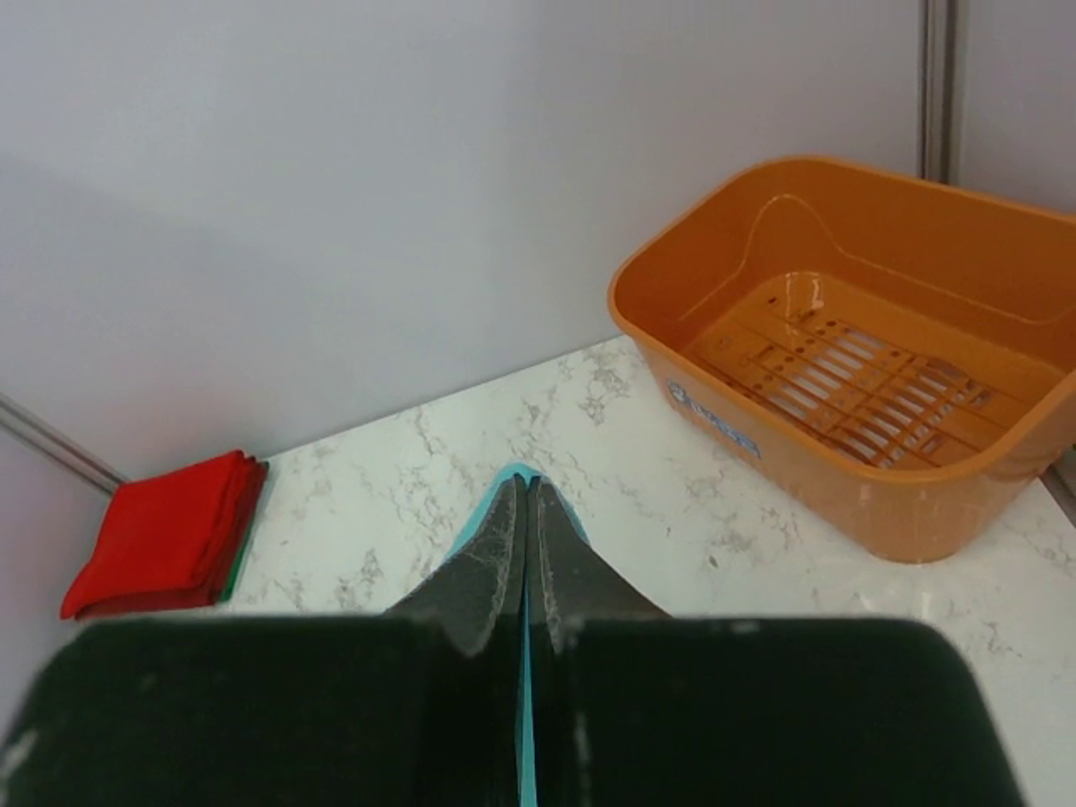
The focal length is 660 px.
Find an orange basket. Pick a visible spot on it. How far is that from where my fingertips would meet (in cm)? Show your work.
Where the fingertips would meet: at (526, 497), depth ≈ 14.9 cm
Orange basket: at (861, 327), depth ≈ 68.7 cm
Ahead = object depth − fingertip depth = 68.7 − 14.9 = 53.8 cm
Right of the fingertips ≈ 34.5 cm
Down from the fingertips ≈ -10.3 cm
Total distance = √(ahead² + right² + down²) = √(53.8² + 34.5² + (-10.3)²) = 64.7 cm
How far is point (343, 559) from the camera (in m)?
0.80
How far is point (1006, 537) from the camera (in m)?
0.52
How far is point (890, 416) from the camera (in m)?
0.61
